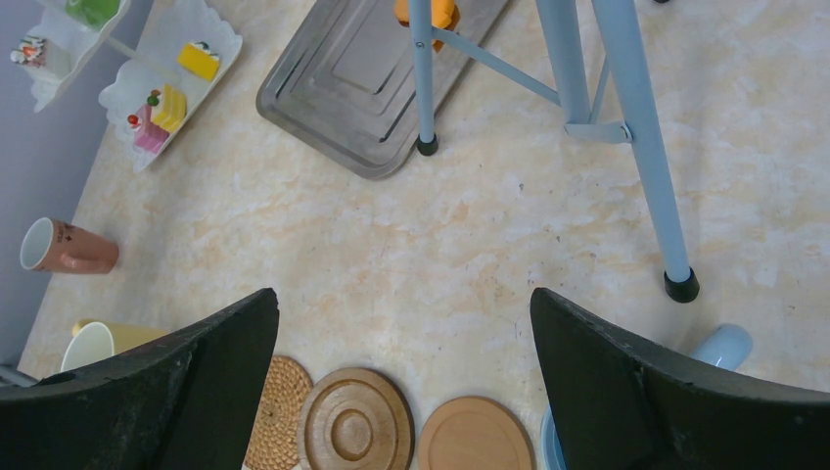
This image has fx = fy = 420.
Q: Working leftmost-first in the camera view, which should be grasped before the other, the yellow cup at pixel (105,338) or the blue tripod at pixel (635,131)?
A: the yellow cup
Q: If someone who confuses left with right were asked to point at the object on the right here, which would they point at, the brown cup at pixel (62,249) or the blue tripod at pixel (635,131)?
A: the brown cup
Q: If the image were cropped to keep only x >= width / 2, would the yellow cup at pixel (105,338) be cut out?
A: yes
Q: Were the photo printed and hung upside down on a wall, which of the brown cup at pixel (62,249) or the yellow cup at pixel (105,338) would be seen nearer the ceiling?
A: the yellow cup
Q: If the arm reached for the image centre instead of the brown cup at pixel (62,249), which way would it need to shift to reach the brown cup at pixel (62,249), right or left?
A: left
